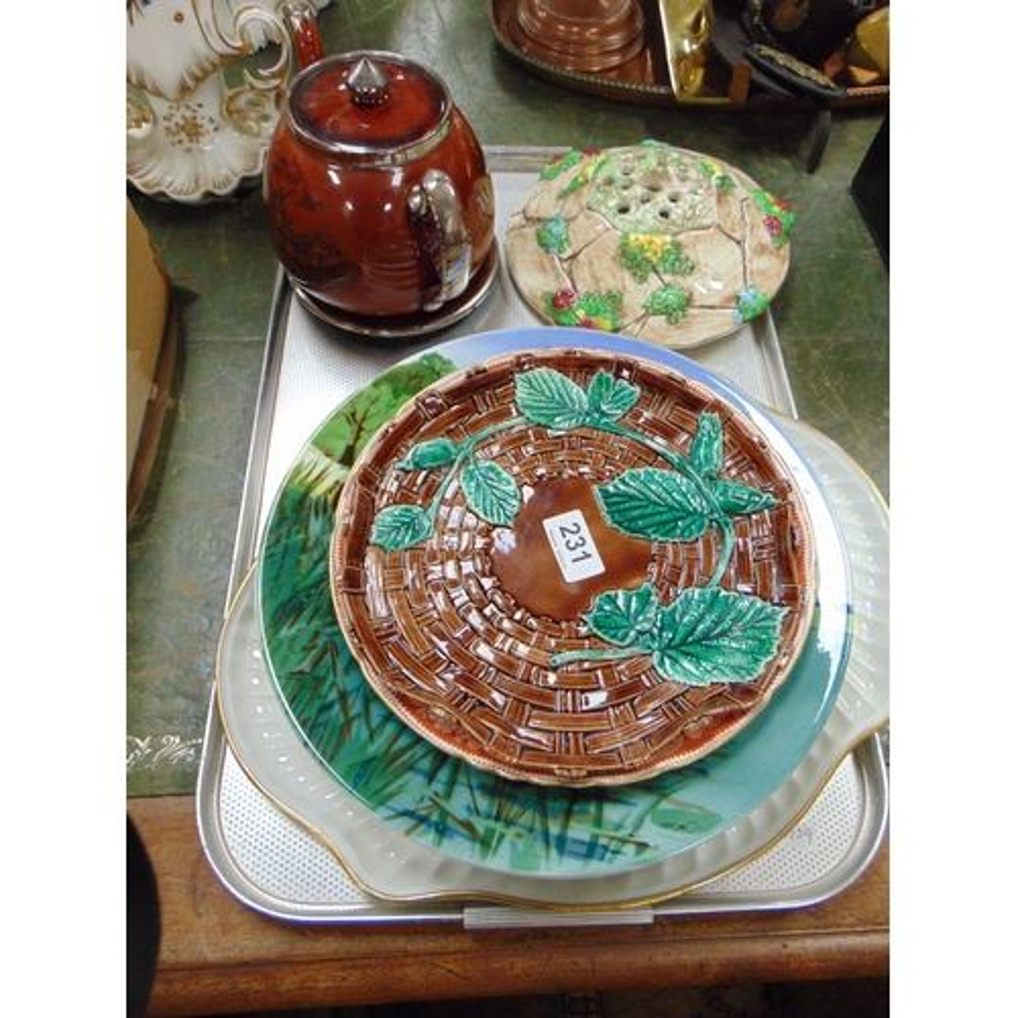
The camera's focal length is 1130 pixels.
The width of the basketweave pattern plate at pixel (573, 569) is 23.0 centimeters.
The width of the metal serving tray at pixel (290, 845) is 38.0 centimeters.
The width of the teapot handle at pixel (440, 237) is 2.6 centimeters.
